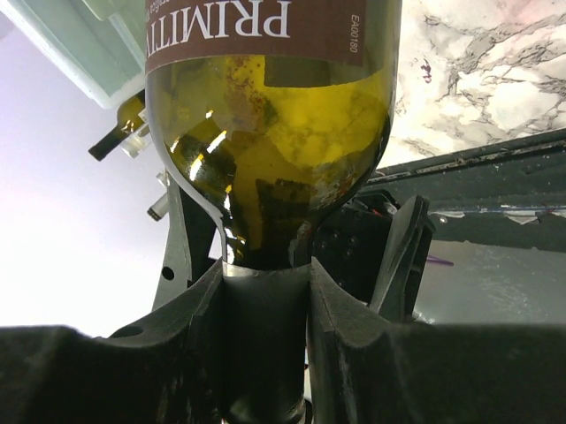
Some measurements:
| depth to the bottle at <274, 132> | 8.1 centimetres. |
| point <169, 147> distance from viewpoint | 9.1 centimetres. |
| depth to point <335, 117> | 8.3 centimetres. |
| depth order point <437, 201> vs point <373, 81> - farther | Point <437, 201>. |
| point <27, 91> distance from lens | 77.7 centimetres. |
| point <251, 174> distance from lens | 8.6 centimetres. |
